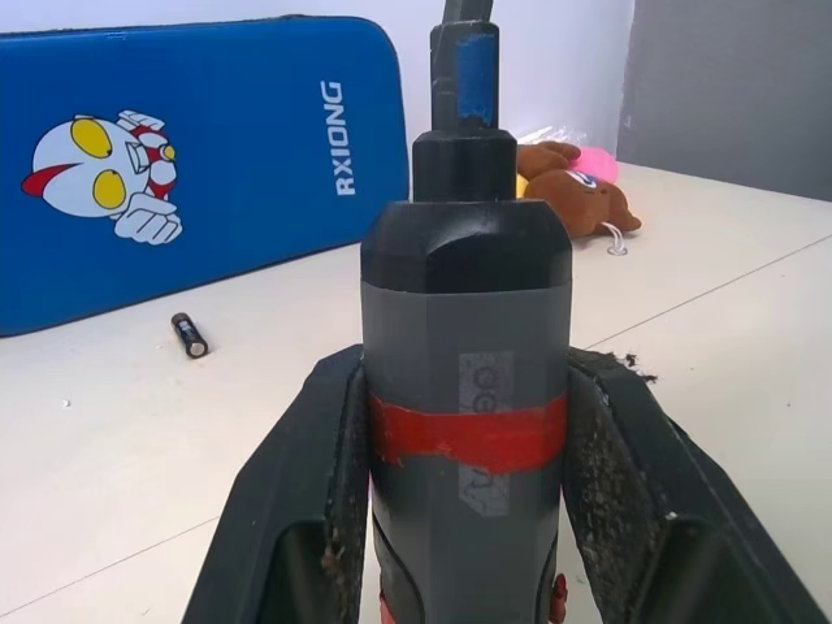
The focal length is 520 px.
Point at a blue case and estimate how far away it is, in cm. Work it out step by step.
Pixel: (177, 156)
Endpoints: (189, 25), (206, 280)
Size in the image = √((206 - 189)² + (280 - 25)²) = 256 px
Physical size ≈ 18.2 cm
Depth = focal length · physical size / size in the image = 520 · 18.2 / 256 = 37.0 cm
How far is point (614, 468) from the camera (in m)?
0.067
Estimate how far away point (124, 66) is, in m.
0.327
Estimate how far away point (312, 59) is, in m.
0.390
